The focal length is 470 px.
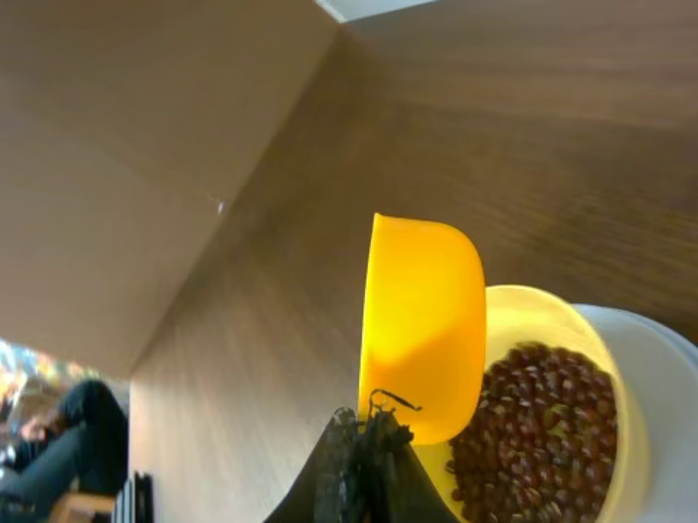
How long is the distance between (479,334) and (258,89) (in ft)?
2.78

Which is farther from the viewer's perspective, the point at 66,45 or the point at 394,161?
the point at 66,45

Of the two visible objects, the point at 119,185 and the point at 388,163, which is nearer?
the point at 388,163

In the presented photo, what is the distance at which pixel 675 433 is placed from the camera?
0.17 meters

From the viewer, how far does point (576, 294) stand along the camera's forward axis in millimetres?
270

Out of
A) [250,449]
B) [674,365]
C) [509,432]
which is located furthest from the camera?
[250,449]

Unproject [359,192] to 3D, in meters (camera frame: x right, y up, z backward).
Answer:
(0.013, 0.078, -0.534)

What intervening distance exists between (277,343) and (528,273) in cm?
31.0

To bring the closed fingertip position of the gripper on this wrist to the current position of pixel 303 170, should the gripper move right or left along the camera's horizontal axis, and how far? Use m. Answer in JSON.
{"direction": "left", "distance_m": 0.071}

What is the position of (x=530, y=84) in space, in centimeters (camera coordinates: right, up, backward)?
(15.1, 14.7, -38.5)

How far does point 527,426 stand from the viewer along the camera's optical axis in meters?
0.21

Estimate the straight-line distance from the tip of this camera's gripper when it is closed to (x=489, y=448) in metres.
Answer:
0.15

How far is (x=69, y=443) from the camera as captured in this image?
163.4 cm

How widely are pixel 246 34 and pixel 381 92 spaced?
357 mm

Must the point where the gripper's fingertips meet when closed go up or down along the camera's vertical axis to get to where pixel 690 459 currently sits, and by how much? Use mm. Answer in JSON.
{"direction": "down", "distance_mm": 36}

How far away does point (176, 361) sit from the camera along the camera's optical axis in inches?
30.21

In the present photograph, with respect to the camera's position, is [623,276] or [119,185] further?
[119,185]

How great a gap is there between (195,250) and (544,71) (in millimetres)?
728

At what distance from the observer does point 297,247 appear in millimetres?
598

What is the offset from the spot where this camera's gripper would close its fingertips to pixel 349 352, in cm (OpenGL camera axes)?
(-0.3, -4.5, -32.1)

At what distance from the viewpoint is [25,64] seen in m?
0.75

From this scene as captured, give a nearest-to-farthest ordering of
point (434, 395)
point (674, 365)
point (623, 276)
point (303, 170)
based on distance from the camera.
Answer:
point (434, 395) < point (674, 365) < point (623, 276) < point (303, 170)

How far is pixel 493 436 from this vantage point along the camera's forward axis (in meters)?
0.22

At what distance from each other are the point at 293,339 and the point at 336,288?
77 mm

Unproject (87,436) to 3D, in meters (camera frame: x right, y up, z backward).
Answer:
(-0.917, -0.617, -1.691)

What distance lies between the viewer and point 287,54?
0.86 metres

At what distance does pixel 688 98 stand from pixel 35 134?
88.2 cm
